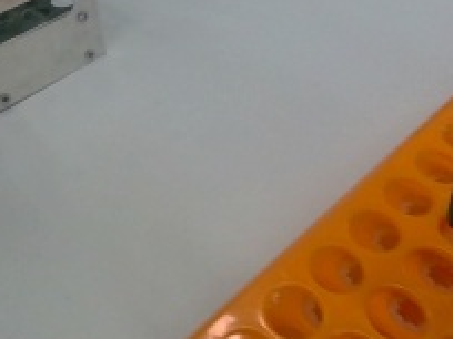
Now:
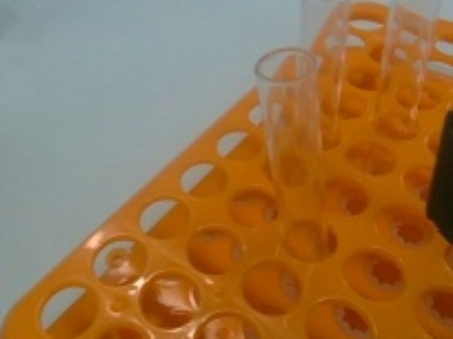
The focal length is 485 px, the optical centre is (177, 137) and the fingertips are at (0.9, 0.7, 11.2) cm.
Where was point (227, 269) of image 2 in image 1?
[413, 338]
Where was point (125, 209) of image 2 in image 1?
[292, 253]
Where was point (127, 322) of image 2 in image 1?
out of view
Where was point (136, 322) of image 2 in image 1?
out of view
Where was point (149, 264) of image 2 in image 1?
[327, 321]
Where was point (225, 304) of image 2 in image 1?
out of view
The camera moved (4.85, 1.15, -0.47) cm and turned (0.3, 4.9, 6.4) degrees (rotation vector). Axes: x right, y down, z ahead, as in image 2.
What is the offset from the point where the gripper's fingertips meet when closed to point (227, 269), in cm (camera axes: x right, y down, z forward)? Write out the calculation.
Same point in image 1: (413, 338)
Lens distortion: small
With the camera's turn undone = (413, 338) rotated by (-0.3, -4.9, -6.4) degrees = (384, 309)
Shift in x = 384 - 227 = 157 px
Pixels from centre = 384 - 177 = 207 px
Depth = (focal length × move right - pixels from centre × move ahead) / shift = (485 × 4.85 - 207 × (-0.47)) / 157 = (2352.25 - (-97.29)) / 157 = 2449.54 / 157 = 15.6 cm
Right of the camera = (x - centre x) × depth / focal length = (227 - 177) × 15.6 / 485 = 1.6 cm
Down from the camera = (y - centre y) × depth / focal length = (269 - 137) × 15.6 / 485 = 4.2 cm
From the fingertips = (right, down, depth) - fingertips = (1.6, 4.2, 15.6) - (0.9, 0.7, 11.2) = (0.7, 3.5, 4.4) cm
Is that point where the fingertips would close? no
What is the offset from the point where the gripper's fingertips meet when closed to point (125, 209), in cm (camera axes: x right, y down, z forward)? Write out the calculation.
Same point in image 1: (292, 253)
Lens distortion: small
With the camera's turn undone = (292, 253) rotated by (-0.3, -4.9, -6.4) degrees = (261, 243)
Shift in x = 261 - 125 = 136 px
Pixels from centre = 261 - 177 = 84 px
Depth = (focal length × move right - pixels from centre × move ahead) / shift = (485 × 4.85 - 84 × (-0.47)) / 136 = (2352.25 - (-39.48)) / 136 = 2391.73 / 136 = 17.6 cm
Right of the camera = (x - centre x) × depth / focal length = (125 - 177) × 17.6 / 485 = -1.9 cm
Down from the camera = (y - centre y) × depth / focal length = (209 - 137) × 17.6 / 485 = 2.6 cm
From the fingertips = (right, down, depth) - fingertips = (-1.9, 2.6, 17.6) - (0.9, 0.7, 11.2) = (-2.8, 1.9, 6.4) cm
Is that point where the fingertips would close? no
